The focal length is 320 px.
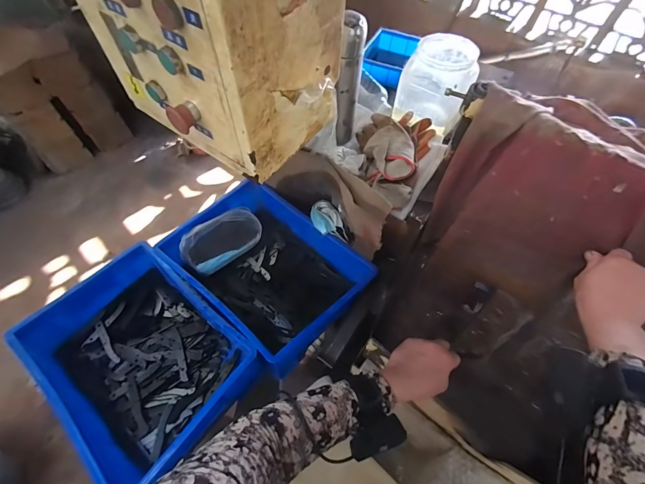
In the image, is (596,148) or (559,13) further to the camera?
(559,13)

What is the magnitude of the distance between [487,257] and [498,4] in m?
2.160

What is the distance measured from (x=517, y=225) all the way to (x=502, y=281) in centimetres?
11.3

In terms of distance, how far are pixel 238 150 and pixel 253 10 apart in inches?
7.14

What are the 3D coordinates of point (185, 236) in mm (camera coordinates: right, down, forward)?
(-322, -13, 764)

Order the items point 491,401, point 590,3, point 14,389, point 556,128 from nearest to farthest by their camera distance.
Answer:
point 556,128 → point 491,401 → point 14,389 → point 590,3

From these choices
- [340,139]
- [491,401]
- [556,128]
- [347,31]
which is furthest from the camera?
[340,139]

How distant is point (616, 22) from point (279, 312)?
229.8 cm

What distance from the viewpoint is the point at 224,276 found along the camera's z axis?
0.797 metres

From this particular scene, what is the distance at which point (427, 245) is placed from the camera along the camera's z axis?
68.4cm

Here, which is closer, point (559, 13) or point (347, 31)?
point (347, 31)

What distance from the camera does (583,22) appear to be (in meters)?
1.753

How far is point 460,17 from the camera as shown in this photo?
2.088 metres

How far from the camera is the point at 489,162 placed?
510 millimetres

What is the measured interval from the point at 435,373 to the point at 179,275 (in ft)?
1.789

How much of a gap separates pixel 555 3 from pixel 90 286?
8.253 ft

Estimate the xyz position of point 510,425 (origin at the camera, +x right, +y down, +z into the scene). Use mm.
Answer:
(328, 321, 565)

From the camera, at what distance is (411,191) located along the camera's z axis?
1.997 ft

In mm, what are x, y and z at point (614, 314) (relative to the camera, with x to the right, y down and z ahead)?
(322, 79, 357)

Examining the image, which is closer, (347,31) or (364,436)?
(364,436)

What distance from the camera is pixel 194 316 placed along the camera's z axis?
744 mm

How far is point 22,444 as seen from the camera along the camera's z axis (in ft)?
4.130

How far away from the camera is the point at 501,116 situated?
47.7cm
